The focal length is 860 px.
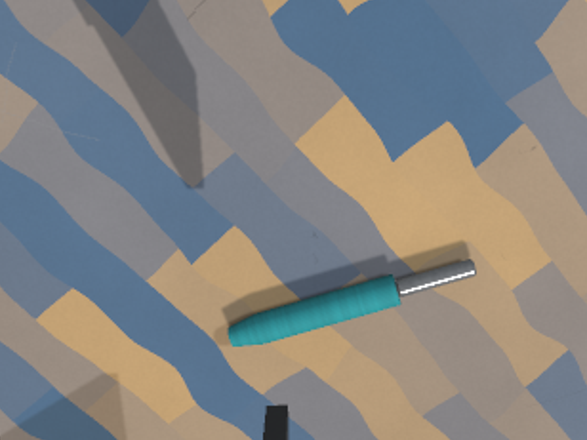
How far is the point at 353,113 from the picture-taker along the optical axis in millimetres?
181

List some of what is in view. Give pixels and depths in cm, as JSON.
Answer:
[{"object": "plug", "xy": [340, 305], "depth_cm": 18.8}]

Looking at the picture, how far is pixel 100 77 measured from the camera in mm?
180

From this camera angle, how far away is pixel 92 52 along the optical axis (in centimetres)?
17.9

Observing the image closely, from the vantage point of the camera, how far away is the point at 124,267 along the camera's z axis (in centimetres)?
19.4

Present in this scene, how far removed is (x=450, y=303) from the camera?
195 millimetres

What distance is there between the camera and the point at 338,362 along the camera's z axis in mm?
201
